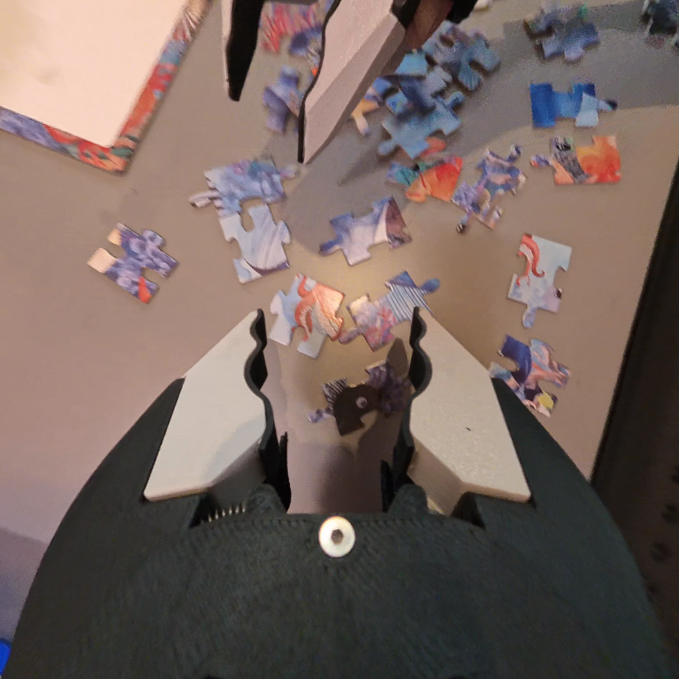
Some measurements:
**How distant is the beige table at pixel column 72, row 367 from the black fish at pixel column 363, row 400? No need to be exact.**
about 185 mm

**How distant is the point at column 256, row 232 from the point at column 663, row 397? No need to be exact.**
about 270 mm

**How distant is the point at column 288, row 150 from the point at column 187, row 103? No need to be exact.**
about 79 mm

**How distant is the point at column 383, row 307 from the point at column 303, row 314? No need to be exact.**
about 53 mm

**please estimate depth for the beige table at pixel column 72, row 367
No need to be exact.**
about 181 mm

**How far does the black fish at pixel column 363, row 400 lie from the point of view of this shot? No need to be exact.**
about 181 mm

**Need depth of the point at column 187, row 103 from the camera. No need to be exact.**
about 200 mm

